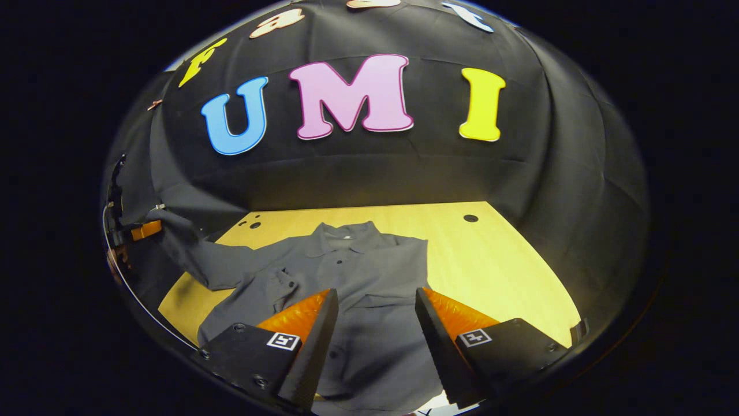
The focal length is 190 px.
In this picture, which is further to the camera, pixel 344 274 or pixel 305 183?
pixel 305 183

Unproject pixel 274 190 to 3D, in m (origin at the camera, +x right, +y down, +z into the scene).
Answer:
(-0.389, -0.104, 0.672)

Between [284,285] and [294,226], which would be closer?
[284,285]

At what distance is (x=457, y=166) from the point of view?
585mm

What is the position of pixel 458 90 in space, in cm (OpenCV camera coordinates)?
(26.9, -42.8, 40.2)

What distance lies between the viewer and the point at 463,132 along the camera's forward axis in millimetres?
491

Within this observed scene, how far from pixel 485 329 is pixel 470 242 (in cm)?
46.2

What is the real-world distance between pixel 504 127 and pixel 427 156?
0.327m

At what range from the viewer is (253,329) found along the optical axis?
6.3 cm

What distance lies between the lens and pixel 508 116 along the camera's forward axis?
425 mm

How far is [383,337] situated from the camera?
246mm

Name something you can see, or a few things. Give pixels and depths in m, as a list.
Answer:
- shirt (357, 289): 0.339 m
- collar (349, 230): 0.581 m

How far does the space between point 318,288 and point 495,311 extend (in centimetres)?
36.7

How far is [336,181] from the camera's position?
65.3cm

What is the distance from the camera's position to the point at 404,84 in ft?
1.347

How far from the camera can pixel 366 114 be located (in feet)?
1.567

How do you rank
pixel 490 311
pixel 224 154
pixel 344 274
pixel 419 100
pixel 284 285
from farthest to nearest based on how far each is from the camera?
pixel 224 154, pixel 419 100, pixel 344 274, pixel 284 285, pixel 490 311

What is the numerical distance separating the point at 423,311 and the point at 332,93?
1.948 ft
